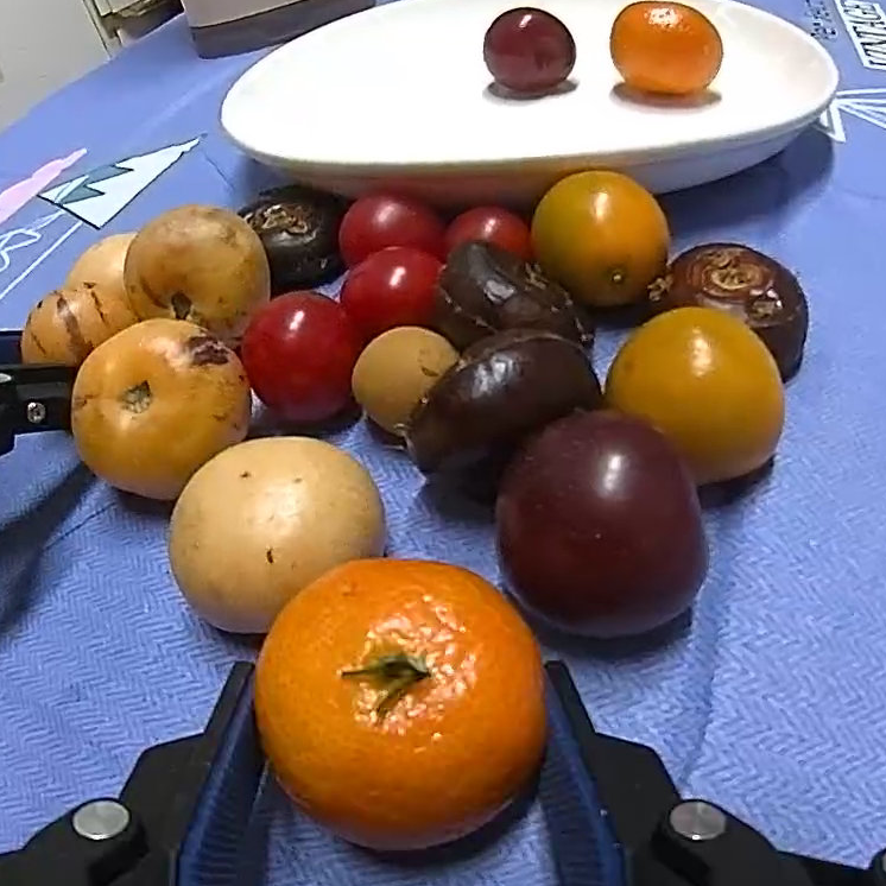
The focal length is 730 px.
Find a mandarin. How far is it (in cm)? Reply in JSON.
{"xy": [397, 676], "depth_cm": 9.7}
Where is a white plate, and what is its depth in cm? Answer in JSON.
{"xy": [384, 97], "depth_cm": 31.3}
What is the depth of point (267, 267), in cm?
20.7
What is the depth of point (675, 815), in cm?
7.4
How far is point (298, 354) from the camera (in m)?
0.175
